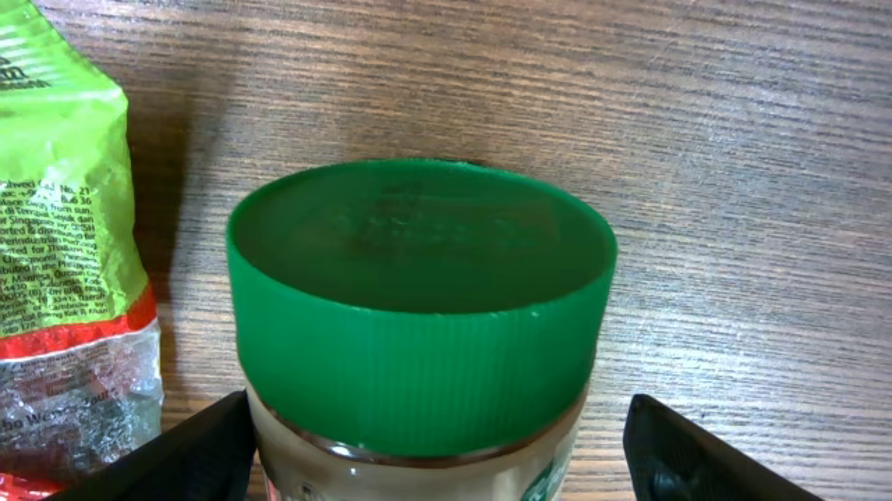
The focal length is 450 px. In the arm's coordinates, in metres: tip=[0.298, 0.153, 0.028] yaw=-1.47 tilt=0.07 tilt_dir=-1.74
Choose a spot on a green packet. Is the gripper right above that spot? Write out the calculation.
Green packet: pixel (78, 322)
Where the gripper would land: (432, 311)
Offset right in the image ~ -0.084 m
Offset up in the image ~ 0.012 m (measured in the arm's xy plane; from this camera angle, the point appears below the landing spot)
Image right, in the arm's axes = (cos(yaw), sin(yaw)) = (cos(-1.47), sin(-1.47)) = (0.101, -0.995)
Image up, in the arm's axes = (-sin(yaw), cos(yaw)) = (0.995, 0.101)
Move = offset right * image right + offset up * image up = -0.084 * (0.101, -0.995) + 0.012 * (0.995, 0.101) = (0.003, 0.085) m
Goal = tip + move = (0.298, 0.153) + (0.003, 0.085) = (0.301, 0.238) m
Distance to move = sqrt(0.003**2 + 0.085**2) = 0.085 m
Lined up (within 0.02 m)? 0.085 >= 0.02, so no
